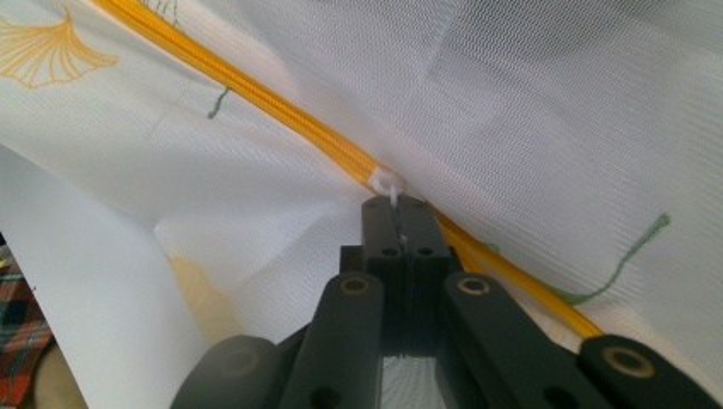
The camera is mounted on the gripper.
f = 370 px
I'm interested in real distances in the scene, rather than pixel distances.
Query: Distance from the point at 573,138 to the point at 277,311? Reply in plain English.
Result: Straight-line distance, the point at 277,311 to the point at 573,138: 113 millimeters.
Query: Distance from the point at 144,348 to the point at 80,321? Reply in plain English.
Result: Straight-line distance, the point at 80,321 to the point at 144,348: 47 millimeters.
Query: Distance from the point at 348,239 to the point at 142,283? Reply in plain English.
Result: Straight-line distance, the point at 142,283 to the point at 348,239: 113 millimeters.
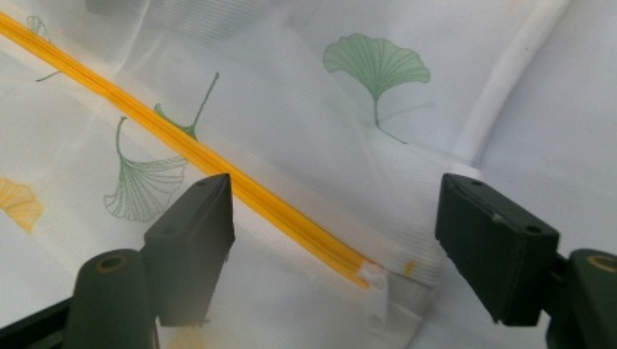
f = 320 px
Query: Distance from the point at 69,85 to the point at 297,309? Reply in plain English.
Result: Straight-line distance, the point at 297,309 to the point at 69,85: 211 millimeters.
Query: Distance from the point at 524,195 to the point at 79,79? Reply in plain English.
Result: Straight-line distance, the point at 79,79 to the point at 524,195: 264 millimeters.
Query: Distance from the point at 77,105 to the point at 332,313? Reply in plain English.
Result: Straight-line distance, the point at 332,313 to the point at 77,105: 203 millimeters.
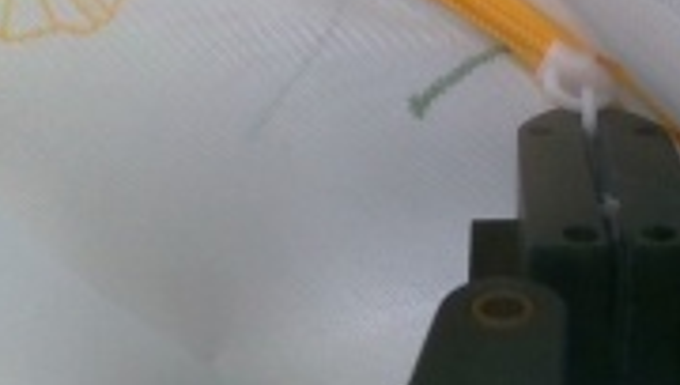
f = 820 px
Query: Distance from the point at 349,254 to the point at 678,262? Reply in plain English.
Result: Straight-line distance, the point at 678,262 to the point at 349,254: 74 millimeters.
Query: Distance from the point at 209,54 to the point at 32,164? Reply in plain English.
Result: Straight-line distance, the point at 32,164 to the point at 209,54: 44 millimeters.
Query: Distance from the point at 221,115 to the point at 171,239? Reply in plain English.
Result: Straight-line distance, the point at 171,239 to the point at 221,115: 27 millimeters.
